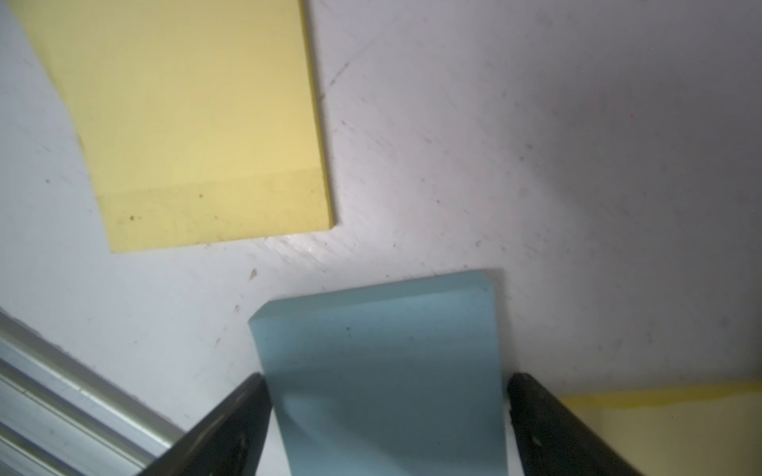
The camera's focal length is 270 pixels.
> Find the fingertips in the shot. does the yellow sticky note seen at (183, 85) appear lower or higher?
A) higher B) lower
A
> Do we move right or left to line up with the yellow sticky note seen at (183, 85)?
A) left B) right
A
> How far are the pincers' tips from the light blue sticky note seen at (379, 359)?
1.8 cm
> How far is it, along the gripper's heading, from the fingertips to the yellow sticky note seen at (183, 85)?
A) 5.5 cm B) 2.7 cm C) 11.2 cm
B
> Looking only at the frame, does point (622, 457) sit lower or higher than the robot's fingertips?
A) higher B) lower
B
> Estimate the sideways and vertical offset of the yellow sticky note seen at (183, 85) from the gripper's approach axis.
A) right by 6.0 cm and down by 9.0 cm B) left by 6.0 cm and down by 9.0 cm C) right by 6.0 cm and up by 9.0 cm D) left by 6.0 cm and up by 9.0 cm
D
